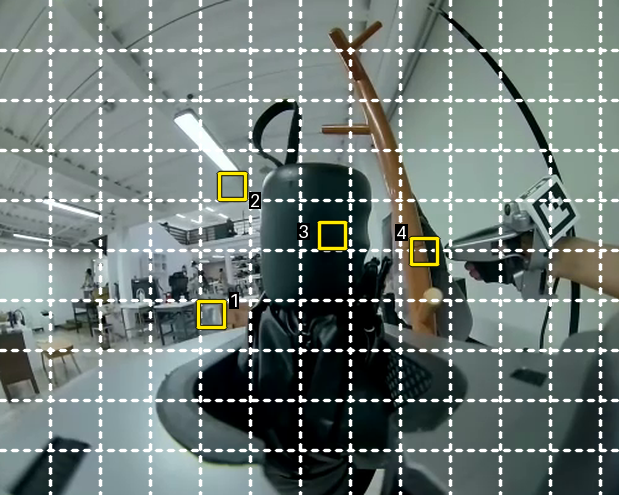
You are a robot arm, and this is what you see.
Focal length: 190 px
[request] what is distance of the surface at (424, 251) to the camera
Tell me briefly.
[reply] It's about 223 mm away.
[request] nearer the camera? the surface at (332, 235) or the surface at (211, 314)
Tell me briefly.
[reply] The nearer one is the surface at (332, 235).
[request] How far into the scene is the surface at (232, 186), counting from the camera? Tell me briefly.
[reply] The depth is 3371 mm.
